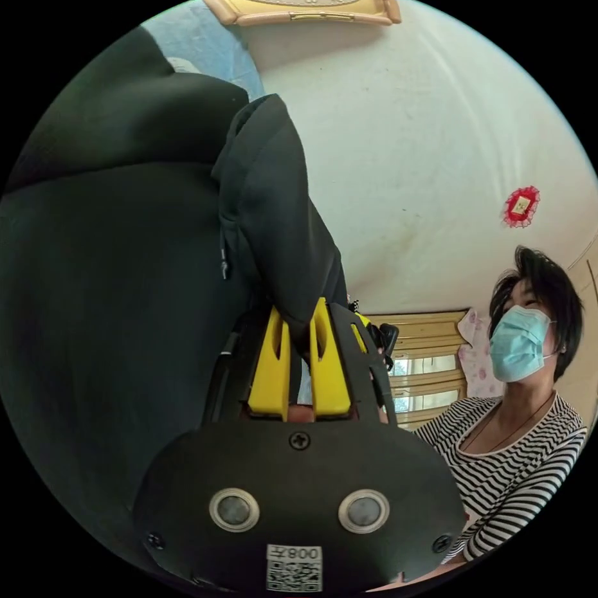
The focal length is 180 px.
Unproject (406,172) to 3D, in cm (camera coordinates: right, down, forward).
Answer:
(36.1, -43.3, 46.4)

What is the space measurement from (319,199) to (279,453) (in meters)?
0.731

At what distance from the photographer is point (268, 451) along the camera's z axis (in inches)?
1.65

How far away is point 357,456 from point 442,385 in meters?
2.207

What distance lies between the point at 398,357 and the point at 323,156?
1.816 metres

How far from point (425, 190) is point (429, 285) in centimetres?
92.1

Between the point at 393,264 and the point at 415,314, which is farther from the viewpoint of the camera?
the point at 415,314

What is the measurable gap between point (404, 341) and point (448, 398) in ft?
2.820

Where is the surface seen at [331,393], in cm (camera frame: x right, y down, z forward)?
(1.3, 3.8, 6.6)

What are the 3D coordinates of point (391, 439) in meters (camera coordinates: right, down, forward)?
(0.030, 0.045, 0.043)

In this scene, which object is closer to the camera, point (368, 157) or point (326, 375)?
point (326, 375)

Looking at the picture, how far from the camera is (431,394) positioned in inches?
56.08

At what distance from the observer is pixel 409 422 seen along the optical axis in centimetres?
139.1

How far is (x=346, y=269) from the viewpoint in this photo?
1071 millimetres

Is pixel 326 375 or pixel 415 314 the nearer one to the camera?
pixel 326 375

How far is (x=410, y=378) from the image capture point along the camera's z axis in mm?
1541

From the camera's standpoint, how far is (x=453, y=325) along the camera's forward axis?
1.591 meters

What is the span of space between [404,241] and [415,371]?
4.754ft

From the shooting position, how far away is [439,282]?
3.708 ft

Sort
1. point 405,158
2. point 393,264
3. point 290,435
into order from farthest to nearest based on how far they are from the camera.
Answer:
1. point 393,264
2. point 405,158
3. point 290,435

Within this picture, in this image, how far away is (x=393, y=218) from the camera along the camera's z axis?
0.672m

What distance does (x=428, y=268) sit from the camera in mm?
979

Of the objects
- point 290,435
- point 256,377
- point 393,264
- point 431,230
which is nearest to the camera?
point 290,435
